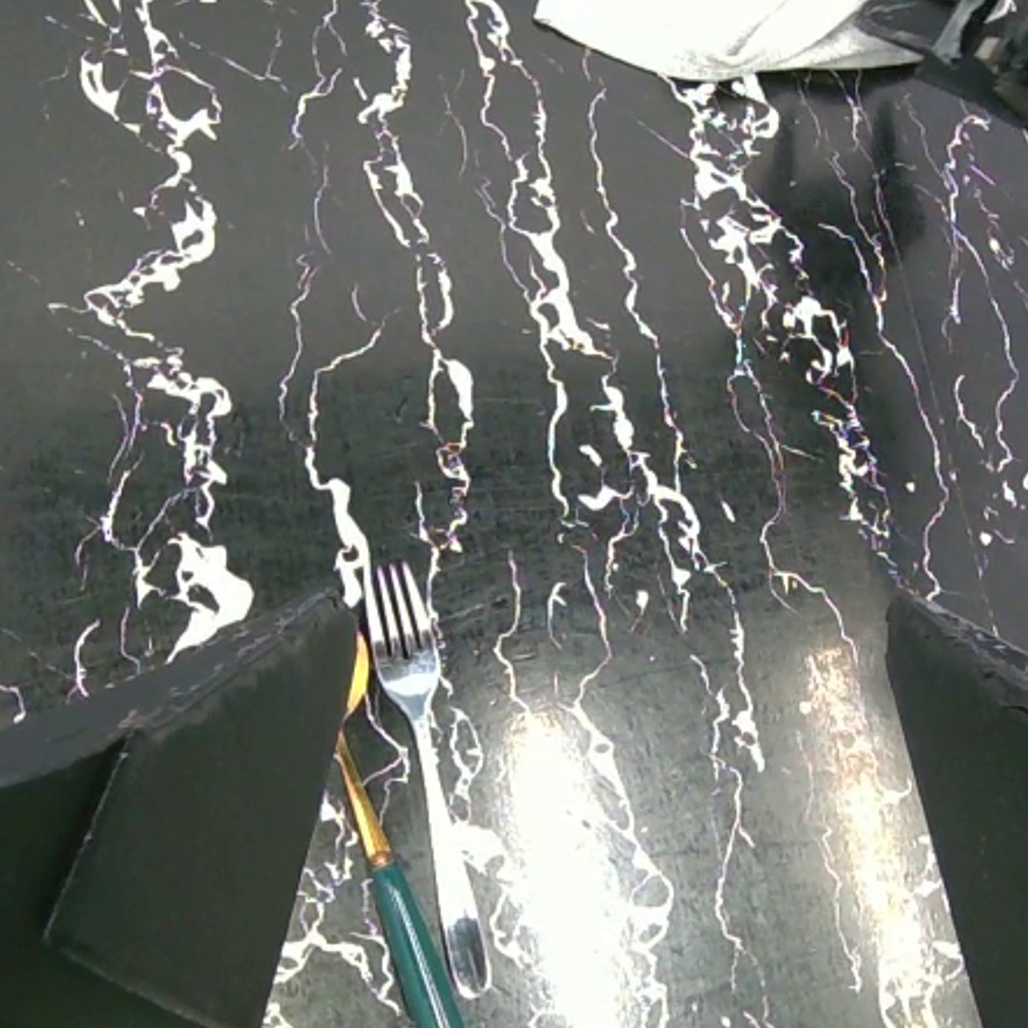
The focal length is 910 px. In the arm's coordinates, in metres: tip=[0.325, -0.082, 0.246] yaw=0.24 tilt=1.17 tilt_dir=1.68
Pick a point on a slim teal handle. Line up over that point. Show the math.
Slim teal handle: pixel (430, 998)
Where the gripper would land: (449, 696)
Error right in the picture ≈ -0.001 m
Error up in the picture ≈ -0.109 m
Picture right, in the arm's axes = (cos(yaw), sin(yaw)) = (cos(0.24), sin(0.24)) = (0.971, 0.238)
Picture up, in the arm's axes = (-sin(yaw), cos(yaw)) = (-0.238, 0.971)
Move = error right × picture right + error up × picture up = -0.001 × (0.971, 0.238) + (-0.109) × (-0.238, 0.971) = (0.025, -0.106) m
Goal = tip + move = (0.325, -0.082) + (0.025, -0.106) = (0.350, -0.188) m
Length of the move = √(0.025² + (-0.106)²) = 0.109 m
Lined up before the move (within 0.02 m)? 0.109 ≥ 0.02, so no
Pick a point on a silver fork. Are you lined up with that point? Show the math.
Silver fork: pixel (397, 621)
Where the gripper would land: (449, 696)
Error right in the picture ≈ -0.023 m
Error up in the picture ≈ 0.027 m
Picture right, in the arm's axes = (cos(yaw), sin(yaw)) = (cos(0.24), sin(0.24)) = (0.971, 0.238)
Picture up, in the arm's axes = (-sin(yaw), cos(yaw)) = (-0.238, 0.971)
Move = error right × picture right + error up × picture up = -0.023 × (0.971, 0.238) + 0.027 × (-0.238, 0.971) = (-0.029, 0.021) m
Goal = tip + move = (0.325, -0.082) + (-0.029, 0.021) = (0.296, -0.061) m
Length of the move = √((-0.029)² + 0.021²) = 0.036 m
Lined up (within 0.02 m)? 0.036 ≥ 0.02, so no
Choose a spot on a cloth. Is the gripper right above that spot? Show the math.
Cloth: pixel (688, 3)
Where the gripper would land: (449, 696)
Error right in the picture ≈ 0.094 m
Error up in the picture ≈ 0.350 m
Picture right, in the arm's axes = (cos(yaw), sin(yaw)) = (cos(0.24), sin(0.24)) = (0.971, 0.238)
Picture up, in the arm's axes = (-sin(yaw), cos(yaw)) = (-0.238, 0.971)
Move = error right × picture right + error up × picture up = 0.094 × (0.971, 0.238) + 0.350 × (-0.238, 0.971) = (0.008, 0.362) m
Goal = tip + move = (0.325, -0.082) + (0.008, 0.362) = (0.333, 0.280) m
Length of the move = √(0.008² + 0.362²) = 0.362 m
Lined up (within 0.02 m)? 0.362 ≥ 0.02, so no
